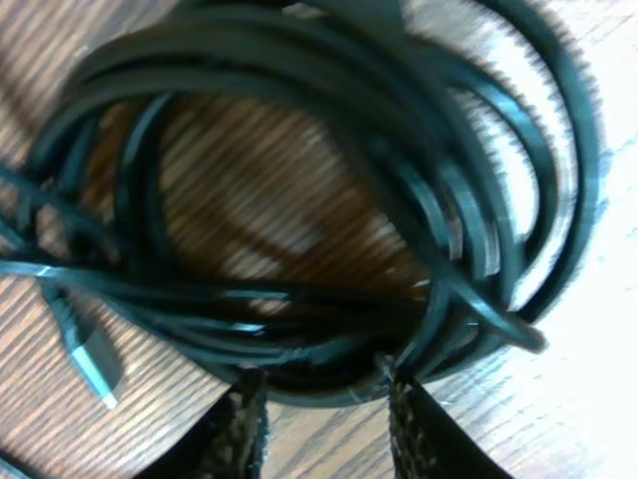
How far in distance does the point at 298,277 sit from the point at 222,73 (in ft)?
0.20

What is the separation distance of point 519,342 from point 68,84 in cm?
10.8

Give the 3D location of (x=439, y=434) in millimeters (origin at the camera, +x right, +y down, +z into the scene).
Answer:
(18, 30, 65)

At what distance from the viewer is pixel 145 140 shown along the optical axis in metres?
0.10

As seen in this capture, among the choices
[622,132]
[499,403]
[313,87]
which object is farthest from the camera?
[499,403]

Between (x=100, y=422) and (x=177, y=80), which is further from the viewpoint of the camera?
(x=100, y=422)

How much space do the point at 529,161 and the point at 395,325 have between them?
51mm

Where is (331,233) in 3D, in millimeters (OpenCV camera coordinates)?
(3, -2, 113)

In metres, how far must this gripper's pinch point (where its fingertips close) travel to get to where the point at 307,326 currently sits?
0.03

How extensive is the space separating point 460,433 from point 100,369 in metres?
0.11

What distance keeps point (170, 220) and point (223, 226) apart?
0.54 inches

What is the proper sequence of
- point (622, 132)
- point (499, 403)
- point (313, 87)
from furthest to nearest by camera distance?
point (499, 403), point (622, 132), point (313, 87)

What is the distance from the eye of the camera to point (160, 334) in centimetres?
11.4

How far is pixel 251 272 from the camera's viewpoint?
4.73 inches

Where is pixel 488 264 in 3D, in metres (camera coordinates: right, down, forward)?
(0.034, 0.005, 0.085)

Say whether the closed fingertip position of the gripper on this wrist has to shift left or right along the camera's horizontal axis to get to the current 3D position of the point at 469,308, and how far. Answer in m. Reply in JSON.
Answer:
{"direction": "right", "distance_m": 0.027}

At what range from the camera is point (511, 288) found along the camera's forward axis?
0.283ft

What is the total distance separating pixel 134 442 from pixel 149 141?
11.3cm

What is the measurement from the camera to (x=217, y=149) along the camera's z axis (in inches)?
4.11

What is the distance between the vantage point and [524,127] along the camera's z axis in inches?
3.57

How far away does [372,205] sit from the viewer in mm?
109

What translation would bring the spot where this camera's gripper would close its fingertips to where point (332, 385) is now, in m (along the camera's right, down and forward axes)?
(0.001, 0.006, 0.024)

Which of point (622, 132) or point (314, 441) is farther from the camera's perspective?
point (314, 441)

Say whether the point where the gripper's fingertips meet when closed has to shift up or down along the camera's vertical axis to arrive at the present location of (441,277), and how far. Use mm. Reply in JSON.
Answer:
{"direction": "up", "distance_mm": 26}

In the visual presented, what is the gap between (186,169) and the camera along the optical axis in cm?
10.7

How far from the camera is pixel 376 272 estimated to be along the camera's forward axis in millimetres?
118

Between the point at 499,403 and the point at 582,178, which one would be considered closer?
the point at 582,178
